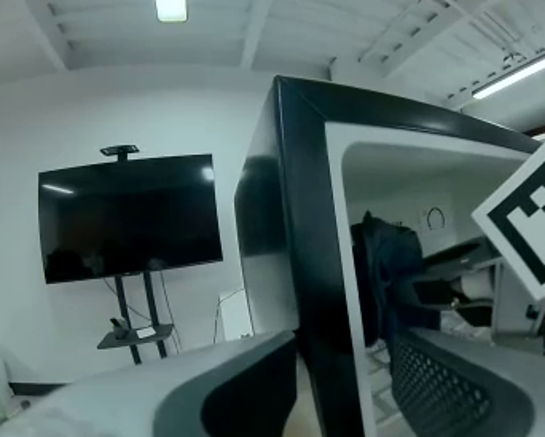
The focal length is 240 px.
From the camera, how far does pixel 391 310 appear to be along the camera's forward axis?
0.198 m

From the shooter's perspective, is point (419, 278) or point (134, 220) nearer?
point (419, 278)

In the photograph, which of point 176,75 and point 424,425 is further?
point 176,75

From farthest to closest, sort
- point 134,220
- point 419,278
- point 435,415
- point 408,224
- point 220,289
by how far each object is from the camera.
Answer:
point 220,289 > point 134,220 > point 408,224 > point 419,278 > point 435,415

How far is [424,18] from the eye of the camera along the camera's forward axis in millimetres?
1481

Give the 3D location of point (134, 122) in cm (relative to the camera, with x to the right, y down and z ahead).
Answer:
(-120.6, -79.1, 195.8)

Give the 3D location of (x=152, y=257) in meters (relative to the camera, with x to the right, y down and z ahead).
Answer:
(-0.773, 0.246, 1.543)

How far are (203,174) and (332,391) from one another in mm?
1646

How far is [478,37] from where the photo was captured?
4.802 feet

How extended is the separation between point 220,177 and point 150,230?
73.6 centimetres

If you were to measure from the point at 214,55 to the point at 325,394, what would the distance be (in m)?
2.630

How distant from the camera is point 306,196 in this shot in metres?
0.097

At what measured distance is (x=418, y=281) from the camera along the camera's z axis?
0.166m

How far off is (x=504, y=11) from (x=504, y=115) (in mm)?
2071

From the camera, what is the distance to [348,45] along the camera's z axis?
2.011 metres

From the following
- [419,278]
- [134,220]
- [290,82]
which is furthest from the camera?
[134,220]

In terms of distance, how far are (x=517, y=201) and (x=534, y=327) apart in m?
0.077

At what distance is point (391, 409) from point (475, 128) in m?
0.230

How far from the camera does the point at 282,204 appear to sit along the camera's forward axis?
0.317 feet

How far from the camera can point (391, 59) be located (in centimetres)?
210.5

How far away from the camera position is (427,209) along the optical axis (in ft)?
1.189

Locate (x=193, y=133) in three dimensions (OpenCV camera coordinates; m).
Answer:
(-0.696, -0.715, 2.047)

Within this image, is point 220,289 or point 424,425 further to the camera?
point 220,289
